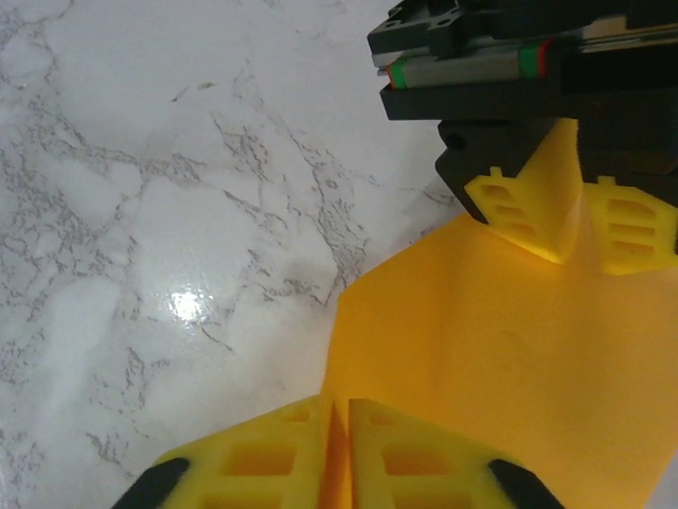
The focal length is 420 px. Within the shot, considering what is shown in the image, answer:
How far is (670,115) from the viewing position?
0.07 meters

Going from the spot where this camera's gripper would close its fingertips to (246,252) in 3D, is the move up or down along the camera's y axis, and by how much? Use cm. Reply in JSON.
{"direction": "up", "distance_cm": 3.8}

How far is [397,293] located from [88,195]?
0.382ft

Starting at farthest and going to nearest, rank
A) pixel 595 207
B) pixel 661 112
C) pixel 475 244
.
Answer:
1. pixel 475 244
2. pixel 595 207
3. pixel 661 112

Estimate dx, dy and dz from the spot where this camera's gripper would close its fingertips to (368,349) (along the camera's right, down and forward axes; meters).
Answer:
(0.009, -0.007, 0.038)

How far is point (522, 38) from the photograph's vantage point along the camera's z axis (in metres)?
0.09

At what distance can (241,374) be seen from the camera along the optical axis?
0.403ft

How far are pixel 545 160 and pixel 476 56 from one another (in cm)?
4.8

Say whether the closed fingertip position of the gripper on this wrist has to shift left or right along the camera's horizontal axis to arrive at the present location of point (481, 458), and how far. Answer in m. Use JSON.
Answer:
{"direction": "right", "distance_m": 0.021}

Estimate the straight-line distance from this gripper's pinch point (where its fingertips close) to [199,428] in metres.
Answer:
0.04

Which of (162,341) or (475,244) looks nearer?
(162,341)

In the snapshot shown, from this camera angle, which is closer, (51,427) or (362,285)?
(51,427)

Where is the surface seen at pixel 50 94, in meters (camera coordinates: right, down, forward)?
(-0.122, -0.069, 0.175)

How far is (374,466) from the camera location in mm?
62

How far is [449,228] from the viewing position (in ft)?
0.52

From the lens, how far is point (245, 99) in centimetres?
18.8

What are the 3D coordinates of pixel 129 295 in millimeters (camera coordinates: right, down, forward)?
(-66, 12, 132)

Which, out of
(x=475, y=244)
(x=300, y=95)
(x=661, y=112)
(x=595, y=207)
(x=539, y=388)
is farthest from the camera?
(x=300, y=95)

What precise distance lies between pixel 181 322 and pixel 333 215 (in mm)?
66

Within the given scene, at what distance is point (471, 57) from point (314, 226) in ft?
0.26

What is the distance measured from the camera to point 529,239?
14.6cm

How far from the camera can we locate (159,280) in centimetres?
13.6

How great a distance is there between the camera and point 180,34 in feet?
0.68

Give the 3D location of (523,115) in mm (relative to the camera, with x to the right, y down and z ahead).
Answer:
(41, -32, 92)

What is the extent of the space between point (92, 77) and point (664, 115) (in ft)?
0.68

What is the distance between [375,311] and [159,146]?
0.11 meters

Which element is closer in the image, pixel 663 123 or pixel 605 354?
pixel 663 123
